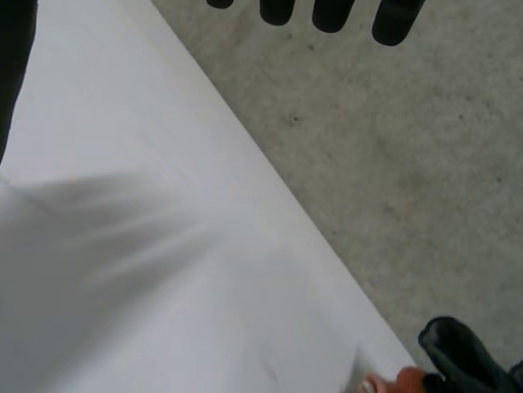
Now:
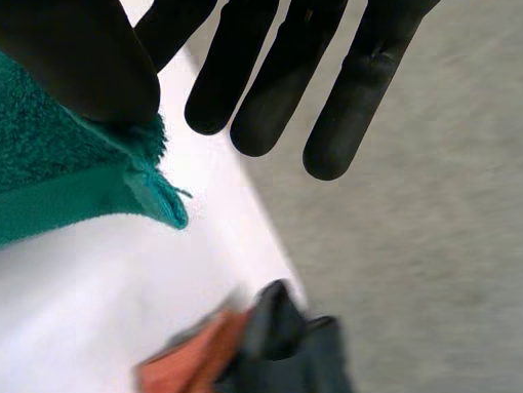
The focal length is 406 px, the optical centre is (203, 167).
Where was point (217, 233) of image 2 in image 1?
[315, 285]
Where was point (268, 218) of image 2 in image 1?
[351, 273]
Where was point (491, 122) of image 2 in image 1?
out of view
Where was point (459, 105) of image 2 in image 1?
out of view
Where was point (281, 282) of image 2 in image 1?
[445, 317]
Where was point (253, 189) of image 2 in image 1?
[327, 241]
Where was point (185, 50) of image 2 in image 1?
[224, 101]
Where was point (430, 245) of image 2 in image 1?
out of view
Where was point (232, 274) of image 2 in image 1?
[346, 336]
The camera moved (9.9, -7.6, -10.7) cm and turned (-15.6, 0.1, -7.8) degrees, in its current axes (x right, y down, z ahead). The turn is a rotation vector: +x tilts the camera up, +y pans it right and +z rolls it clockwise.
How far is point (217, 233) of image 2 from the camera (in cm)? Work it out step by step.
In image 1: (315, 285)
Lens distortion: small
Corrected for the turn = (315, 285) rotated by (15.6, -0.1, 7.8) degrees = (300, 185)
Disparity in x = 300 - 217 = 83 px
Pixels from centre = 300 - 203 = 97 px
Depth = (focal length * move right - pixels from centre * move ahead) / disparity = (406 * 9.9 - 97 * (-10.7)) / 83 = (4019.4 - (-1037.9)) / 83 = 5057.3 / 83 = 60.9 cm
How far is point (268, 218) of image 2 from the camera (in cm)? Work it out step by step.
In image 1: (351, 273)
Lens distortion: small
Corrected for the turn = (351, 273) rotated by (15.6, -0.1, 7.8) degrees = (337, 179)
Disparity in x = 337 - 268 = 69 px
Pixels from centre = 337 - 203 = 134 px
Depth = (focal length * move right - pixels from centre * move ahead) / disparity = (406 * 9.9 - 134 * (-10.7)) / 69 = (4019.4 - (-1433.8)) / 69 = 5453.2 / 69 = 79.0 cm
